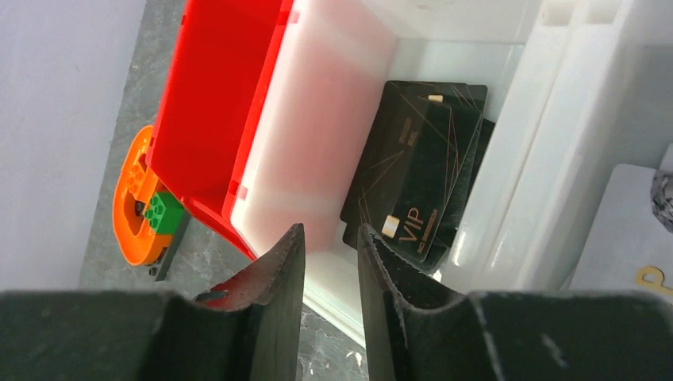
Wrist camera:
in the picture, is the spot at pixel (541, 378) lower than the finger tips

Yes.

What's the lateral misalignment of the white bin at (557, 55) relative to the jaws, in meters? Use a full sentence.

The side offset from the fingertips to the white bin at (557, 55) works out to 0.07 m right.

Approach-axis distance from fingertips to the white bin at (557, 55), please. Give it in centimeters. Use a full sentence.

The forward offset of the white bin at (557, 55) from the gripper's fingertips along the approach axis is 2 cm.

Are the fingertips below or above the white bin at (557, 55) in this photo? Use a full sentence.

The fingertips appear below the white bin at (557, 55) in the photo.

